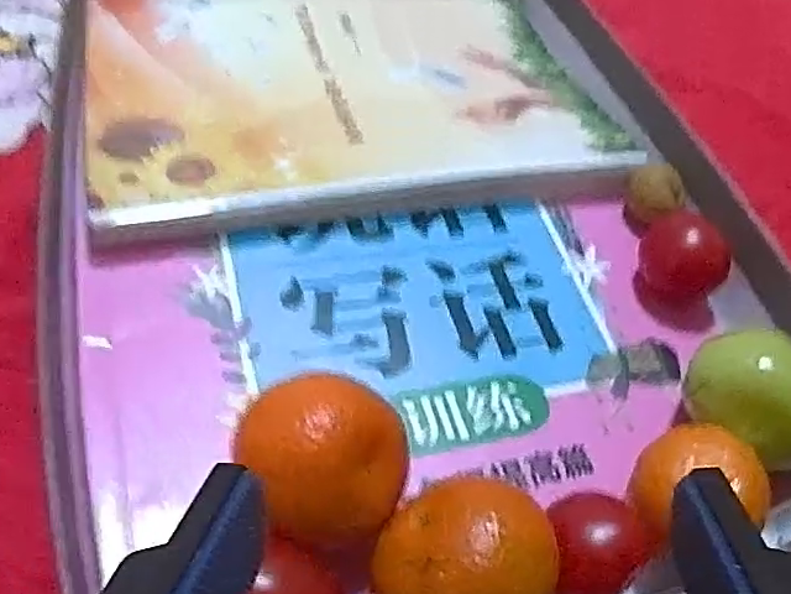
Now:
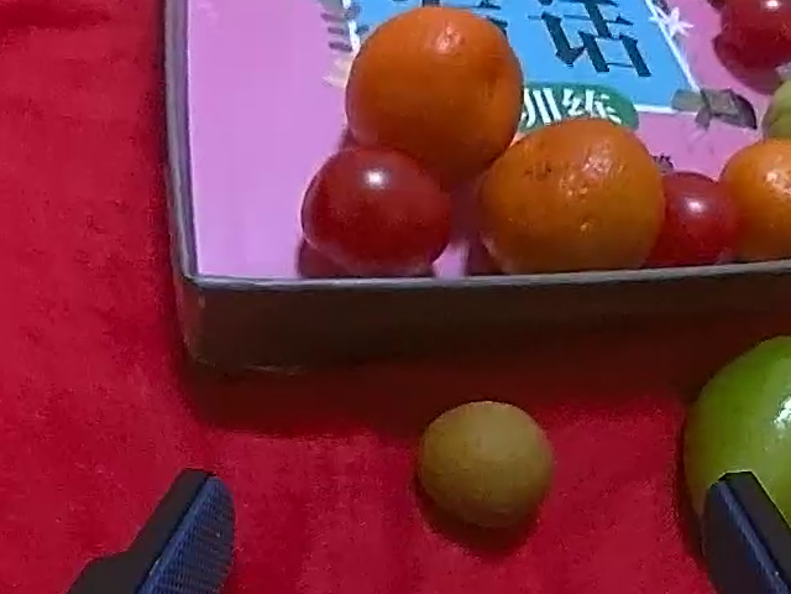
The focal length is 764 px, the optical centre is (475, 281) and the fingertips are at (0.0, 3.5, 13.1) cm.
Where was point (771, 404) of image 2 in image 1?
out of view
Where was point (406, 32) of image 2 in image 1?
[280, 413]
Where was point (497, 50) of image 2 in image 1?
[374, 418]
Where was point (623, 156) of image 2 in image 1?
[511, 522]
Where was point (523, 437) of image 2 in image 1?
out of view
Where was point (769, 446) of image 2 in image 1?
out of view
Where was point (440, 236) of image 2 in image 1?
out of view
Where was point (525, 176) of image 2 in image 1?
[408, 566]
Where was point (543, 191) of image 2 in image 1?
[424, 587]
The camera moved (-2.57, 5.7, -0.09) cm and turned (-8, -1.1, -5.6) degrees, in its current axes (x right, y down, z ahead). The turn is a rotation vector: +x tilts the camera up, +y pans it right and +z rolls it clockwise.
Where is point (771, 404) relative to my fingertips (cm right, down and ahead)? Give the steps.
In image 1: out of view, so can't triangulate
Depth ≈ 15.9 cm
Right of the camera ≈ 6.6 cm
Down from the camera ≈ 2.7 cm
Offset = (right, down, depth) - fingertips = (6.6, 2.7, 15.9) - (0.0, 3.5, 13.1) = (6.6, -0.8, 2.8) cm
Is that point where the fingertips would close? no
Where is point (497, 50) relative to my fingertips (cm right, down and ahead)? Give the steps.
In image 1: (374, 418)
Lens distortion: small
Without the rotation = (374, 418) rotated by (8, 1.1, 5.6) degrees = (383, 300)
Shift in y = 300 - 50 = 250 px
Pixels from centre = 300 - 281 = 19 px
Depth = (focal length * move down - pixels from centre * move ahead) / shift = (764 * 5.7 - 19 * (-0.09)) / 250 = (4354.8 - (-1.71)) / 250 = 4356.51 / 250 = 17.4 cm
Right of the camera = (x - centre x) * depth / focal length = (497 - 475) * 17.4 / 764 = 0.5 cm
Down from the camera = (y - centre y) * depth / focal length = (50 - 281) * 17.4 / 764 = -5.3 cm
Offset = (right, down, depth) - fingertips = (0.5, -5.3, 17.4) - (0.0, 3.5, 13.1) = (0.5, -8.8, 4.3) cm
Is that point where the fingertips would close? no
